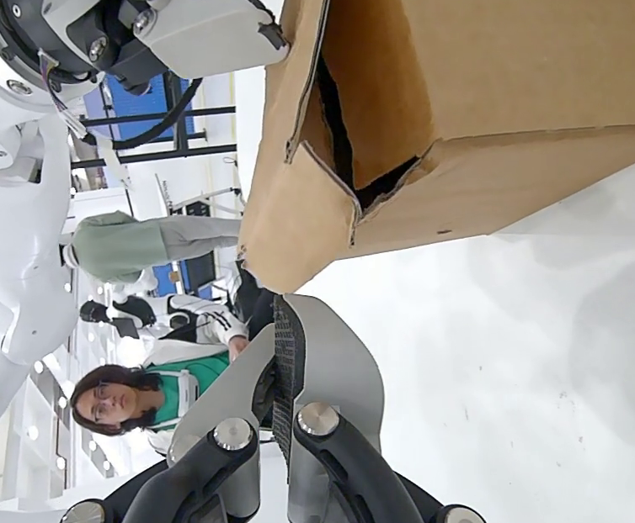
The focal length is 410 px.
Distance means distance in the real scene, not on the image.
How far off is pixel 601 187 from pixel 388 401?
21.7 cm

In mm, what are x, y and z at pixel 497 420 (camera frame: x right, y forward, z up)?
(84, 191, -78)

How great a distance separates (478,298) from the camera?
19.6cm

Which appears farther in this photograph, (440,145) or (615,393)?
(615,393)

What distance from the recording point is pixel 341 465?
0.068 metres

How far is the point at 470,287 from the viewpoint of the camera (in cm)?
20.0

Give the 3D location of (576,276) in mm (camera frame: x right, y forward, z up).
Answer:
(89, 146, -6)

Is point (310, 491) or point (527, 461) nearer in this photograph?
point (310, 491)

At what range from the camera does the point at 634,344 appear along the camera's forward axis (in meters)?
0.128

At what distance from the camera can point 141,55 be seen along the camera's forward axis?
5.79 inches

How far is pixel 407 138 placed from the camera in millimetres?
92

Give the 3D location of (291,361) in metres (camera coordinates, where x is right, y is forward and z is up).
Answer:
(-0.008, 0.096, -0.025)

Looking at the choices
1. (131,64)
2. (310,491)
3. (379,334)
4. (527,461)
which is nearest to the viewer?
(310,491)

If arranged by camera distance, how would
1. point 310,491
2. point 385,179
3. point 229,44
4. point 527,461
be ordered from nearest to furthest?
point 310,491 → point 385,179 → point 229,44 → point 527,461

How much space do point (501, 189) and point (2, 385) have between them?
60.8 cm

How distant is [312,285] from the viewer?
43.4cm

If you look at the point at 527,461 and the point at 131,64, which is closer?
the point at 131,64

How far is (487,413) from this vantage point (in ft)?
0.646

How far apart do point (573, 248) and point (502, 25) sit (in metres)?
0.086

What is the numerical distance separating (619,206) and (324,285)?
0.963 feet

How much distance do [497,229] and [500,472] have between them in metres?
0.120

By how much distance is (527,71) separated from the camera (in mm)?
92

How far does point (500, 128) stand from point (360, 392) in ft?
0.202
